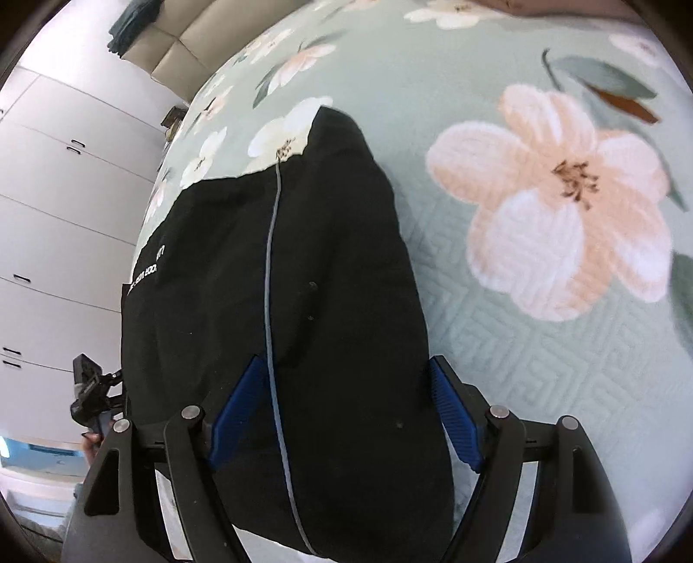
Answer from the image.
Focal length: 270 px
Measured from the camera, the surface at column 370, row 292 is 5.9 in away.
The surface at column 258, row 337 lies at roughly 6.0 in from the camera.
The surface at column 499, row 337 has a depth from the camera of 5.3 in.
